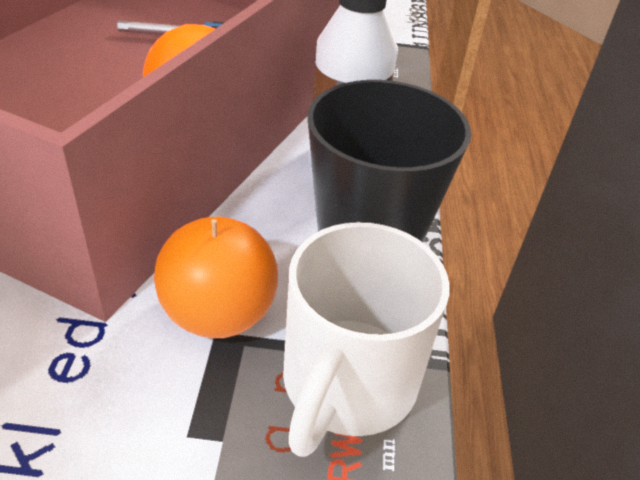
Give the depth of the cup seen at (x=383, y=139) relative to the camera.
Answer: 40.3 cm.
What's the length of the vector from the spot at (x=40, y=130) to the mug seen at (x=364, y=299)?
Answer: 18.4 cm.
Now determine: the mug seen at (x=364, y=299) or the spot at (x=519, y=267), which is farther from the camera?
Answer: The spot at (x=519, y=267).
Along the viewing direction, how far away is the spot at (x=40, y=130)?
Answer: 28.5 cm.
